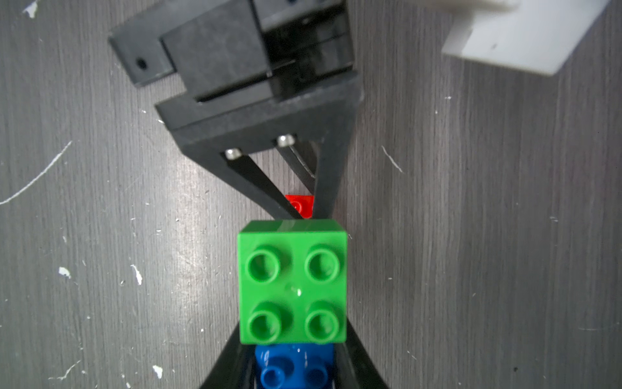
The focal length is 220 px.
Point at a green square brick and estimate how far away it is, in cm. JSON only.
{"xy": [292, 254], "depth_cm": 6.6}
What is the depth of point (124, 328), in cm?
17.6
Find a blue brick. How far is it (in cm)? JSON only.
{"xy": [292, 365], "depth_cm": 7.9}
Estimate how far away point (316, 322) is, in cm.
6.7
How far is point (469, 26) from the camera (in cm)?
7.0
